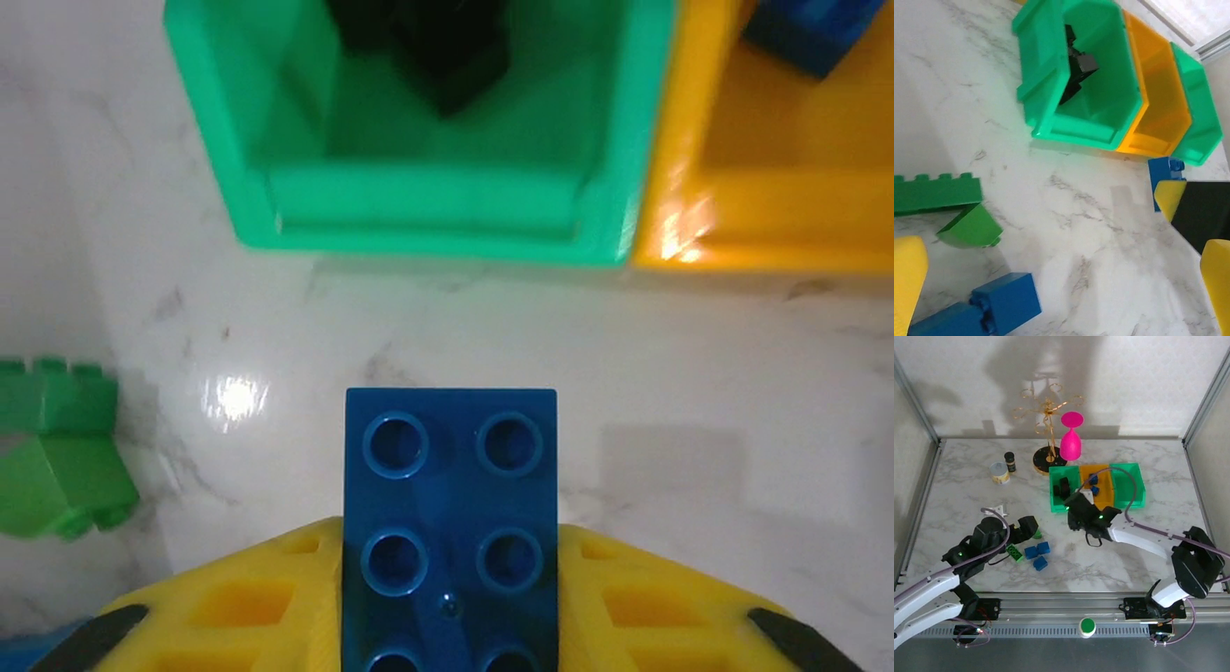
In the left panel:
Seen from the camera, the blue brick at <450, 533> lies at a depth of 7.9 centimetres.
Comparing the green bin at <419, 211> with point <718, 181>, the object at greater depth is the green bin at <419, 211>.
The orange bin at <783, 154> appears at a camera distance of 18.1 centimetres.
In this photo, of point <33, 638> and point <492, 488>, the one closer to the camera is point <492, 488>.
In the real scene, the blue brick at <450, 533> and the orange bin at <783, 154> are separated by 17.6 centimetres, point to point.
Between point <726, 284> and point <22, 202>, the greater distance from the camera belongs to point <22, 202>.
